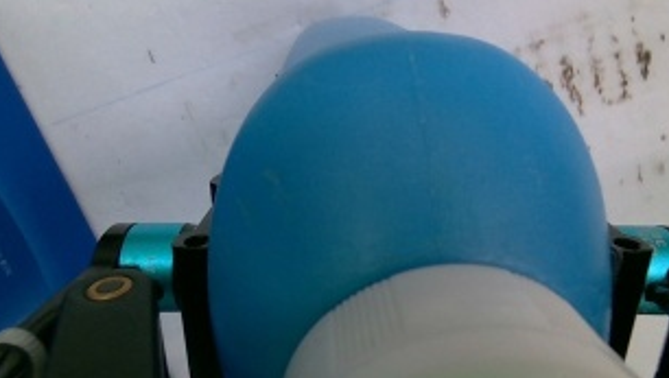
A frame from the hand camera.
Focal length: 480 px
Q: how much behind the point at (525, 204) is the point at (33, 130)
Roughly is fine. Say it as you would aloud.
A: thirteen centimetres
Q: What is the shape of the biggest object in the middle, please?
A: Rounded, like a dome
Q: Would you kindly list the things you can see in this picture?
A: There is a rounded blue object with a whitish ribbed cap, black and teal gripper parts, a blue item at the left edge, and a marked white surface.
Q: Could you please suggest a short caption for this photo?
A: Blue bottle-like object between gripper jaws
